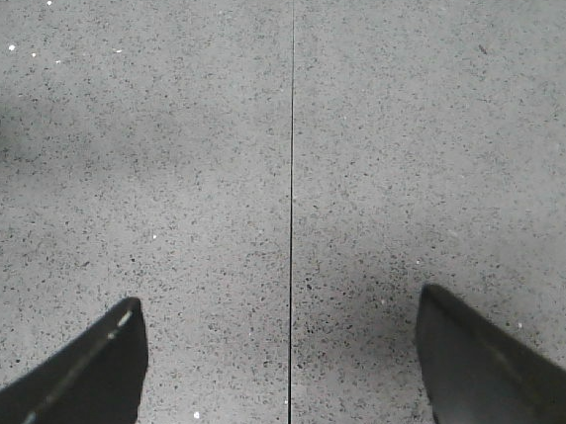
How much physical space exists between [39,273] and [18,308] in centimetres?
2.8

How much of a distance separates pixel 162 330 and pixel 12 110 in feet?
0.754

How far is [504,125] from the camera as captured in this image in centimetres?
40.9

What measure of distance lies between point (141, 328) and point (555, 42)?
46.2cm

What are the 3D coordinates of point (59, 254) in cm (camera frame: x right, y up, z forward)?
(-16.8, -3.2, 36.9)

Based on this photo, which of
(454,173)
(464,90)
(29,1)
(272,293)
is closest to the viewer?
(272,293)

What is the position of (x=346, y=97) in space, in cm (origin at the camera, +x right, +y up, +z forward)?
(5.5, 9.9, 41.7)

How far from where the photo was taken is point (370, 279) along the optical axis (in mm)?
365

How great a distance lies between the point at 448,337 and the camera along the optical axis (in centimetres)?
9.8

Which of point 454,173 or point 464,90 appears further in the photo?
point 464,90

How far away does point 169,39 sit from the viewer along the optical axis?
0.435m

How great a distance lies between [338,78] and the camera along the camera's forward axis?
0.423m

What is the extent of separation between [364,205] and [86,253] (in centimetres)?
21.6

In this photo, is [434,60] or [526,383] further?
[434,60]

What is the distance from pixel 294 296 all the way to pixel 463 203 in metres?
0.152

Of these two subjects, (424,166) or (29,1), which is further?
(29,1)

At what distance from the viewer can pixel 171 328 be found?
0.352 meters

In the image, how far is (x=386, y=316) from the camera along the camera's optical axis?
0.356 meters

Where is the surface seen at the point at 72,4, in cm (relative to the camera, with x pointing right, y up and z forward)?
(-19.5, 19.2, 44.7)

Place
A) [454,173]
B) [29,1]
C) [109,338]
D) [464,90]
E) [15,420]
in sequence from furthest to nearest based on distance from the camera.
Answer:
[29,1] → [464,90] → [454,173] → [109,338] → [15,420]

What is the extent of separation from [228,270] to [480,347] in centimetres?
29.1

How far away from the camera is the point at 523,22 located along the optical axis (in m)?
0.444

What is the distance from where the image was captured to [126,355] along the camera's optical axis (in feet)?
0.326
